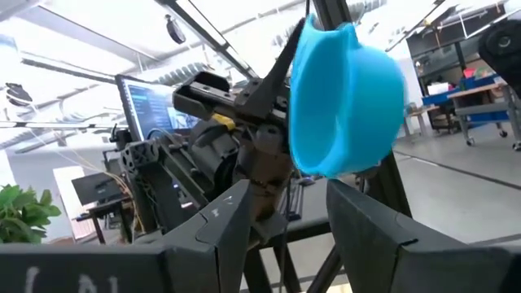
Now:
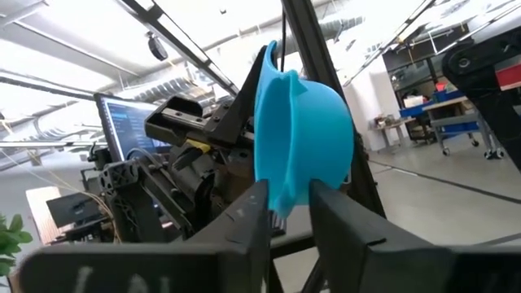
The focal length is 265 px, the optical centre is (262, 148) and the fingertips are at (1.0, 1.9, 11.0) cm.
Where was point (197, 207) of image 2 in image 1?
[216, 187]
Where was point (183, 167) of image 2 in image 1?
[204, 145]
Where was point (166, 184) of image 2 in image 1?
[186, 164]
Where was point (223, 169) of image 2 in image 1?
[249, 146]
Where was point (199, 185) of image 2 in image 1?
[219, 166]
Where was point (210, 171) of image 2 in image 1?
[230, 151]
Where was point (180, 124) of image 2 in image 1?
[207, 99]
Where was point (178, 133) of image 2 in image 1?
[206, 107]
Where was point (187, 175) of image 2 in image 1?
[207, 155]
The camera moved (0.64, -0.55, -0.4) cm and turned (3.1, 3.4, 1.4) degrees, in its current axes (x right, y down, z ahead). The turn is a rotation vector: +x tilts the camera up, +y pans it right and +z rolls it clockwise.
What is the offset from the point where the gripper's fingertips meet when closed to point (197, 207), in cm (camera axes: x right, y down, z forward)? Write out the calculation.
Same point in image 1: (216, 187)
Lens distortion: small
Without the rotation = (216, 187) rotated by (-3.1, -3.4, -1.4) degrees = (200, 204)
Disparity in x = 200 - 197 = 3 px, too small to triangulate
Depth: about 30.3 cm
Right of the camera = (x - centre x) * depth / focal length = (197 - 262) * 30.3 / 265 = -7.4 cm
Down from the camera = (y - centre y) * depth / focal length = (207 - 148) * 30.3 / 265 = 6.7 cm
From the fingertips = (right, down, depth) - fingertips = (-7.4, 6.7, 30.3) - (1.0, 1.9, 11.0) = (-8.4, 4.8, 19.3) cm
Is that point where the fingertips would close? no
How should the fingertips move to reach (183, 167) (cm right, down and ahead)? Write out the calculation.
Same point in image 1: (204, 145)
Lens distortion: small
Without the rotation = (204, 145) rotated by (-3.1, -3.4, -1.4) degrees = (187, 161)
Disparity in y = 161 - 167 = -6 px, too small to triangulate
Depth: about 30.9 cm
Right of the camera = (x - centre x) * depth / focal length = (183 - 262) * 30.9 / 265 = -9.2 cm
Down from the camera = (y - centre y) * depth / focal length = (167 - 148) * 30.9 / 265 = 2.2 cm
From the fingertips = (right, down, depth) - fingertips = (-9.2, 2.2, 30.9) - (1.0, 1.9, 11.0) = (-10.2, 0.3, 19.9) cm
Is that point where the fingertips would close? no
